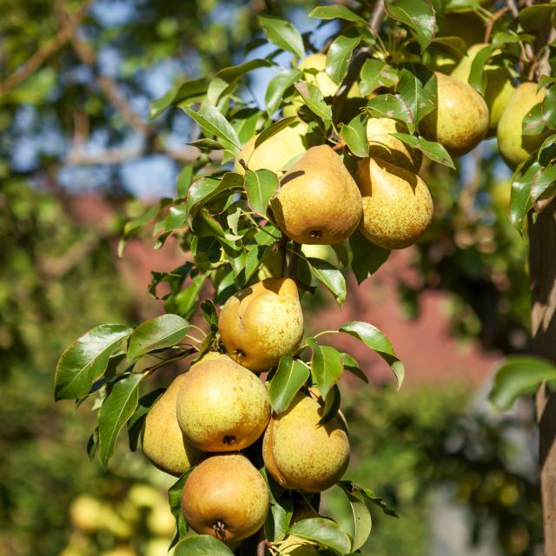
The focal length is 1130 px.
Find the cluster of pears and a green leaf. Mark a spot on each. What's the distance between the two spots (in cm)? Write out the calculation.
Cluster of pears: pixel (244, 419), depth ≈ 87.1 cm
Green leaf: pixel (116, 413), depth ≈ 91.5 cm
Offset across the image ≈ 10.5 cm
Depth offset = 91.5 − 87.1 = 4.4 cm
Distance = √(offset across the image² + depth offset²) = √(10.5² + 4.4²) = 11.4 cm
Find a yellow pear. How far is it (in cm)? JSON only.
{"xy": [221, 406], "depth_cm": 85.7}
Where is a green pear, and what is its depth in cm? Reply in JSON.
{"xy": [305, 446], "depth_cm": 86.0}
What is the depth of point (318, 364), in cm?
88.2
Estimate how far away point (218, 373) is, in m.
0.88
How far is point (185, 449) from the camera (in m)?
0.91
